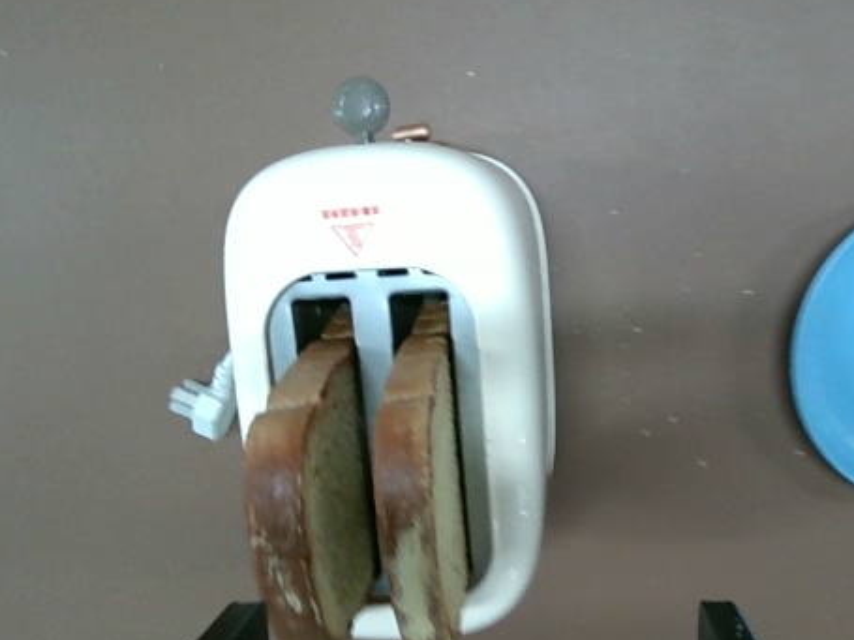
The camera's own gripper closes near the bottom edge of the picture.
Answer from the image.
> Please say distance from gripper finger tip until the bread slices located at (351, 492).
5.9in.
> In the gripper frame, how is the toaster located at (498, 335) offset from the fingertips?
Left 0.2in, up 2.1in and forward 5.7in.
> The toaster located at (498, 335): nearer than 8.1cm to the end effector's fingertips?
No.
